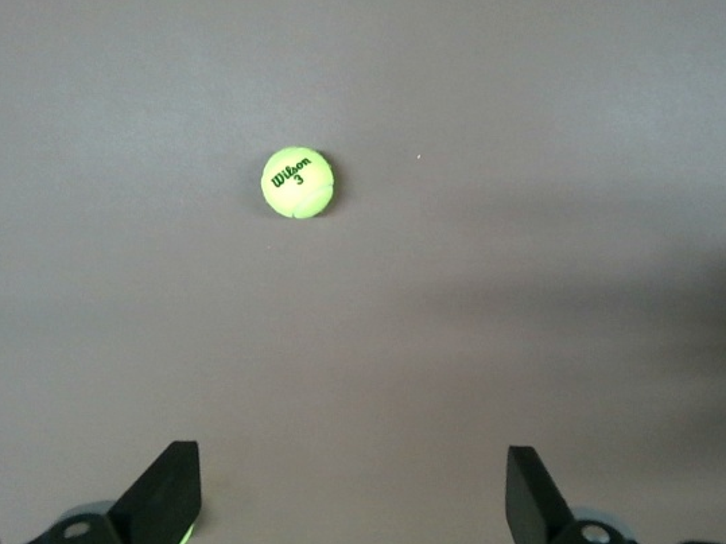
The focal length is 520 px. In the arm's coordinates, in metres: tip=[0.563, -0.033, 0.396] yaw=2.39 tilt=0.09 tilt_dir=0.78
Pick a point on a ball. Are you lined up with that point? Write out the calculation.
Ball: at (297, 183)
Going straight down, the gripper lands at: (378, 270)
Offset right in the image ≈ -0.071 m
Offset up in the image ≈ 0.092 m
Image right, in the arm's axes = (cos(yaw), sin(yaw)) = (cos(2.39), sin(2.39)) = (-0.731, 0.683)
Image up, in the arm's axes = (-sin(yaw), cos(yaw)) = (-0.683, -0.731)
Move = offset right × image right + offset up × image up = -0.071 × (-0.731, 0.683) + 0.092 × (-0.683, -0.731) = (-0.011, -0.116) m
New position = tip + move = (0.563, -0.033) + (-0.011, -0.116) = (0.552, -0.149) m
Distance to move = √((-0.011)² + (-0.116)²) = 0.117 m
Lined up (within 0.02 m)? 0.117 ≥ 0.02, so no
